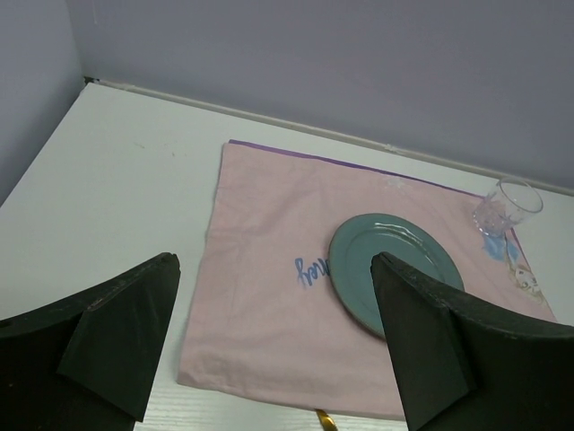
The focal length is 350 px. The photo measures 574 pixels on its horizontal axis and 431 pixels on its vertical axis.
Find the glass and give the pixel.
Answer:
(507, 208)

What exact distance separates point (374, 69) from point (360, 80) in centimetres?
3.0

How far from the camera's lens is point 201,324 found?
416mm

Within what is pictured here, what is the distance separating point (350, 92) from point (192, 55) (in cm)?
29.4

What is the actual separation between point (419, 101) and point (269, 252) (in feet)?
1.393

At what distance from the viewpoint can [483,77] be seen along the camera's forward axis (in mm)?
625

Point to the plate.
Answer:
(369, 255)

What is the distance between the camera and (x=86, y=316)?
0.083 meters

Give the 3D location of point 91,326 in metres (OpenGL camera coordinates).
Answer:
(-0.048, -0.026, -0.085)

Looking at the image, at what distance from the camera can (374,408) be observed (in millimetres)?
409

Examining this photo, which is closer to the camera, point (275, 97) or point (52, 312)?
point (52, 312)

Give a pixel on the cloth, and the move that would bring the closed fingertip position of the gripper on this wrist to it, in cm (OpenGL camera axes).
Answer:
(260,314), offset (-3.1, -10.2, -29.1)

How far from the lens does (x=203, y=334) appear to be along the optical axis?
40.8 centimetres

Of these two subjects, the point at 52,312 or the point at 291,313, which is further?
the point at 291,313

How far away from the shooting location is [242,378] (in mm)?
391

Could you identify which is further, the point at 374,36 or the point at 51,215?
the point at 374,36

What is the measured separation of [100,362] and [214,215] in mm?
437

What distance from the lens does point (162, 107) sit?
63.9 centimetres

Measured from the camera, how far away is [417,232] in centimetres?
58.4

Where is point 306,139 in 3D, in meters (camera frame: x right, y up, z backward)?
(0.032, 0.158, -0.684)
